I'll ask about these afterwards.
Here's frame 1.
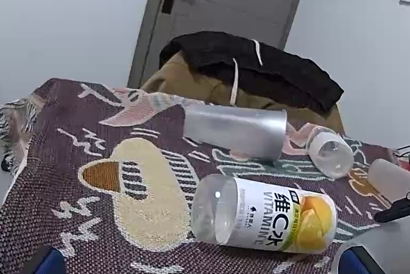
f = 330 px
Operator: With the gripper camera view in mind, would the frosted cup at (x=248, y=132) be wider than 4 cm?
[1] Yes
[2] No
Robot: [1]
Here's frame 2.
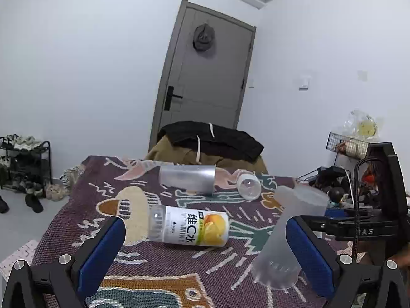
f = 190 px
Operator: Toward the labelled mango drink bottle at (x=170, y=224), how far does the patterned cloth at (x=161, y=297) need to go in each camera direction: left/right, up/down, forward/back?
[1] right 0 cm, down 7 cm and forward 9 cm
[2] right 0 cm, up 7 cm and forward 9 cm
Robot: [2]
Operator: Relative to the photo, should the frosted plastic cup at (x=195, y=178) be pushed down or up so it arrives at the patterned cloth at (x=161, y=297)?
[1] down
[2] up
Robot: [1]
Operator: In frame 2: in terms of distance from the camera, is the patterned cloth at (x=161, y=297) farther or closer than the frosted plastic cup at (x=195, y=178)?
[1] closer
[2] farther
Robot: [1]
